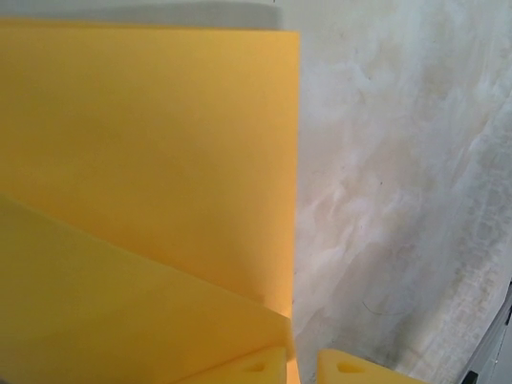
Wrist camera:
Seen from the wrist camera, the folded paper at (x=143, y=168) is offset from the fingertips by 24 mm left.
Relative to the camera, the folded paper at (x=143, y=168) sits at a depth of 55 mm.
